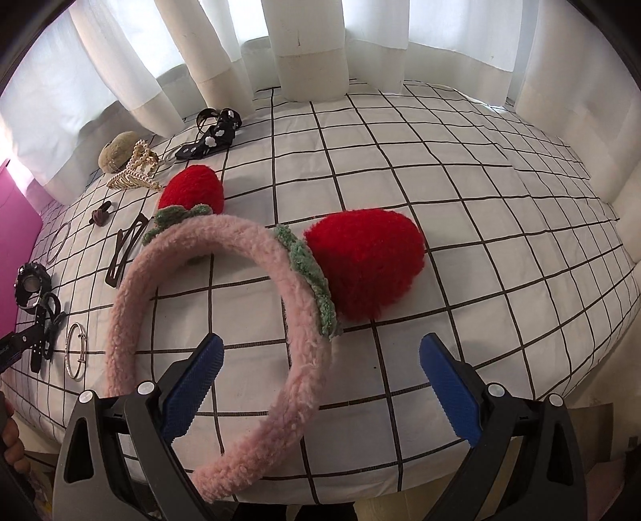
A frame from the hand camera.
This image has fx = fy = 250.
Find the distance between the spot at pixel [309, 206] and the camera.
=> 0.163 metres from the camera.
What distance separates the spot at pixel [177, 255] from the camera?
=> It's 0.132 metres away.
Which is closer: the spot at pixel [369, 188], the spot at pixel [216, 339]?
=> The spot at pixel [216, 339] is in front.
How far would I have to move to get from the spot at pixel [369, 188] to the spot at pixel [494, 265] in a straight line?
=> Close to 0.101 metres.
Given 0.06 metres, is the spot at pixel [494, 265] nearer the camera than that? Write 1 for yes and 0 for no.
=> 0
How far from the camera would you say the spot at pixel [450, 463] is?
=> It's roughly 0.084 metres from the lens.
Guess how far the spot at pixel [222, 292] is from the lens.
=> The camera is 0.137 metres from the spot at pixel [222, 292].
